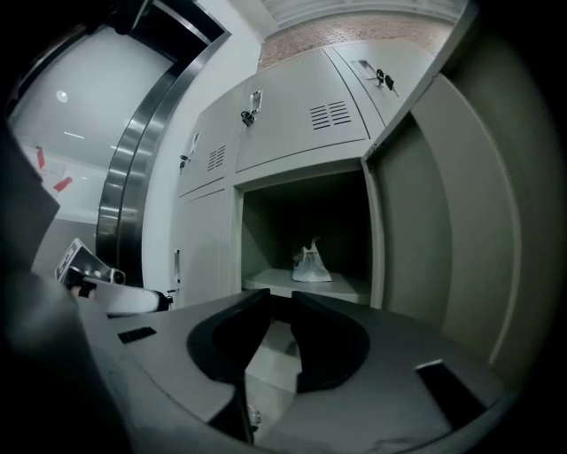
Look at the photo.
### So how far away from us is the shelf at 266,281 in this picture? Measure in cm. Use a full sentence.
The shelf at 266,281 lies at roughly 30.1 cm from the camera.

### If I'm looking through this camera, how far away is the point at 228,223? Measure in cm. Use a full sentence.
Looking through the camera, the point at 228,223 is about 26.8 cm away.

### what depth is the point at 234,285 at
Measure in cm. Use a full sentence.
The camera is separated from the point at 234,285 by 25.6 cm.

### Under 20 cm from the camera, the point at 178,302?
No.

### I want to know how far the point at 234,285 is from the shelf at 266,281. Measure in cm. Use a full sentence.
Going straight from the point at 234,285 to the shelf at 266,281 covers 7.7 cm.

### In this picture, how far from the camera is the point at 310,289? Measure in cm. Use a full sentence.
The estimated depth of the point at 310,289 from the camera is 24.3 cm.

